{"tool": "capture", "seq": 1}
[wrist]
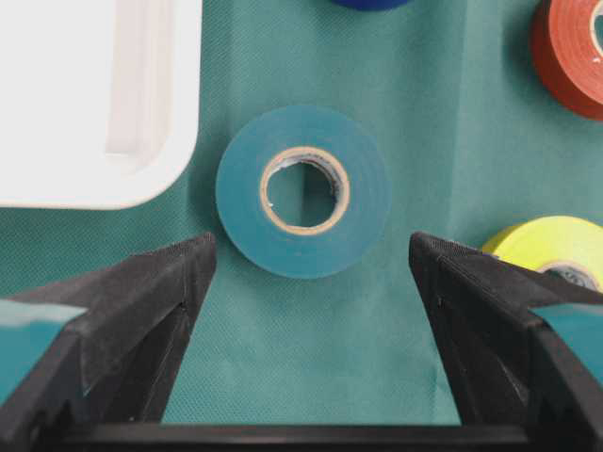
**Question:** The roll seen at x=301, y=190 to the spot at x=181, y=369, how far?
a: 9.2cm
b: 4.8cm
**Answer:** a

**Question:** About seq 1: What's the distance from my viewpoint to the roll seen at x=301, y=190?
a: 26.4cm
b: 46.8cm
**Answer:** a

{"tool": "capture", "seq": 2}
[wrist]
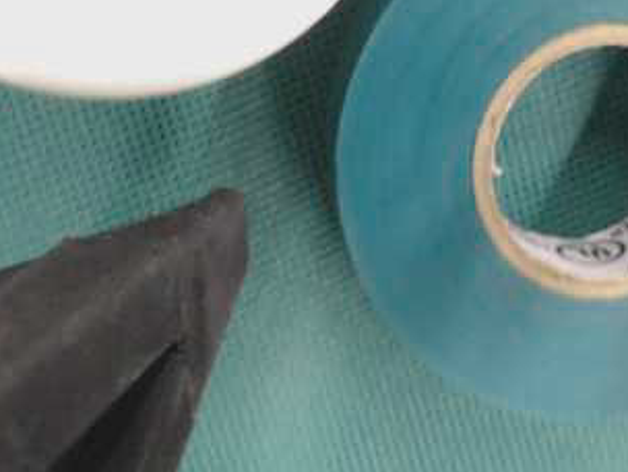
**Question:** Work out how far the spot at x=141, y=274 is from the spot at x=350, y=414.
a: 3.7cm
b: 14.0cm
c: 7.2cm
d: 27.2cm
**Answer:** c

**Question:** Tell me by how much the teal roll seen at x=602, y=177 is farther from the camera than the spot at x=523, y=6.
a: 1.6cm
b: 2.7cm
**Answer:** b

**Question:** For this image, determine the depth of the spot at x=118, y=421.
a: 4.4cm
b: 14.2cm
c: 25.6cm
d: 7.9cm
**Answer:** b

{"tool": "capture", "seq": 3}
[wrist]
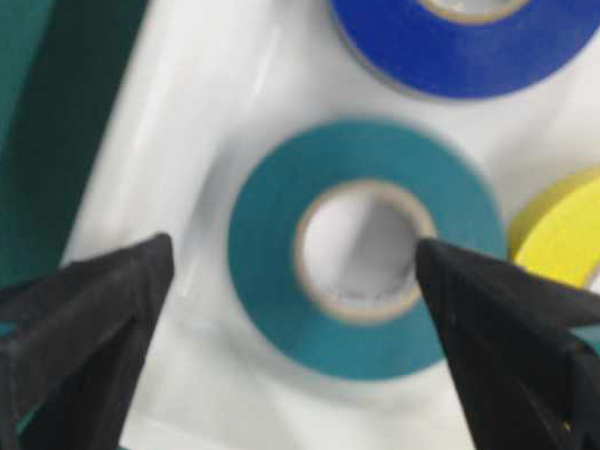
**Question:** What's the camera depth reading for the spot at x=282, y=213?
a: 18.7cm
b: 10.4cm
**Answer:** a

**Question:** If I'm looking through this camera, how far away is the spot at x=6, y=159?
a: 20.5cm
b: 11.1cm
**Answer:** a

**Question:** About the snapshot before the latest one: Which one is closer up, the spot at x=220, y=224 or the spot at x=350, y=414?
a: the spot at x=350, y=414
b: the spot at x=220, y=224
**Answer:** b

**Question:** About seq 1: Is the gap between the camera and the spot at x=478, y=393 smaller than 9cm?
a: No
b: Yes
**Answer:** a

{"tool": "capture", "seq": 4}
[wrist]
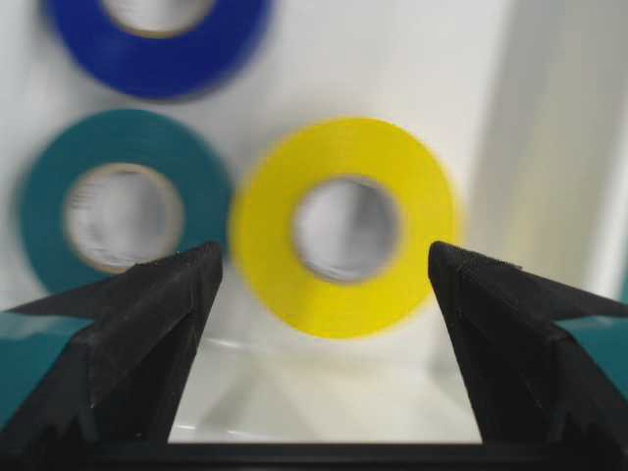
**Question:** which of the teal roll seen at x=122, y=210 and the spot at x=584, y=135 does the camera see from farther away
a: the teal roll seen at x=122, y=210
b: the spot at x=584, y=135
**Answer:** a

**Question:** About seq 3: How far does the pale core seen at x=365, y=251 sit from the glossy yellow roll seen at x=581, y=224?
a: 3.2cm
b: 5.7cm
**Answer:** b

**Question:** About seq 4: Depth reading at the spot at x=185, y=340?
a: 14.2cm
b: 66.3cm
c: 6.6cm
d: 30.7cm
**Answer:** a

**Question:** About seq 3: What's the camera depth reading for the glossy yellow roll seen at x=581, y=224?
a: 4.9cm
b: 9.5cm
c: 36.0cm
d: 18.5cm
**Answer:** d

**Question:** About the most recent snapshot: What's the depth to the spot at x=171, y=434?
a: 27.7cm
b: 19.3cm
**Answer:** b

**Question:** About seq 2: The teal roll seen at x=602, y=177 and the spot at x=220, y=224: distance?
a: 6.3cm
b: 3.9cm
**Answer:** a

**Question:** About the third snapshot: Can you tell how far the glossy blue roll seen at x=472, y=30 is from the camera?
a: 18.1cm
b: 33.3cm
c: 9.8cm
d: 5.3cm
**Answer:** a

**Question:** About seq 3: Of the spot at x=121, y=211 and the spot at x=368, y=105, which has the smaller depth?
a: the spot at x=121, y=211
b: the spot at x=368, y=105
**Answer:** a

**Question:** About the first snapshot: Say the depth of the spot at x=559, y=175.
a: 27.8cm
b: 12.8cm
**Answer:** a

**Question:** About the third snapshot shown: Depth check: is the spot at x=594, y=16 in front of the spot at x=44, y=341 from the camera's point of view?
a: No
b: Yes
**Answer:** a

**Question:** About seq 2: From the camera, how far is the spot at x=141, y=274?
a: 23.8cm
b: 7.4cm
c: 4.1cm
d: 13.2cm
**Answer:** d

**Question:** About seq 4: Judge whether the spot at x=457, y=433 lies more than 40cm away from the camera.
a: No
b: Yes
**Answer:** a

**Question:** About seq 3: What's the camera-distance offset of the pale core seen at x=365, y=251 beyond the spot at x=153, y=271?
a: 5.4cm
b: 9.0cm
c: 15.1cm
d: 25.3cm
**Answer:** a

